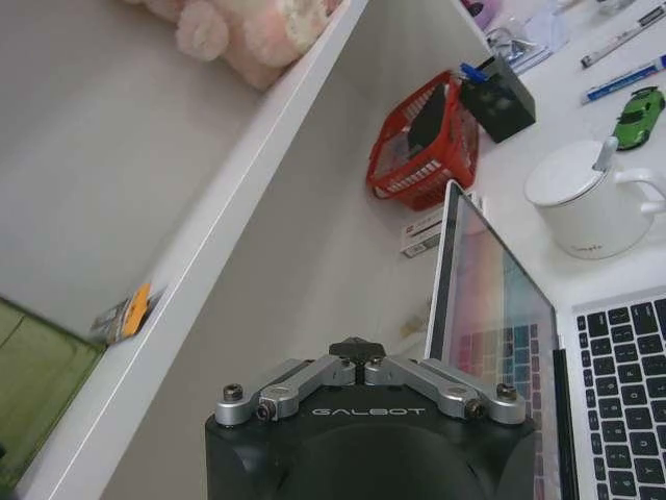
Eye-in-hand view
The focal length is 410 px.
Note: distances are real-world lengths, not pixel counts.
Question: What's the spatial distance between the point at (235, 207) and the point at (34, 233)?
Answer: 25.8 cm

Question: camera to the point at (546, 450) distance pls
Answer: 32.1 cm

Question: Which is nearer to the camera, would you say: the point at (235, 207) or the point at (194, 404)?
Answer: the point at (235, 207)

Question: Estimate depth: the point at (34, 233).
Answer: 39.0 cm

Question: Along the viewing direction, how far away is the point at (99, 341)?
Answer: 29.1 cm

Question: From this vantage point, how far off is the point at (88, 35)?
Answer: 49.3 cm

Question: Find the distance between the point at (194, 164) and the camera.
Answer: 53.4 cm

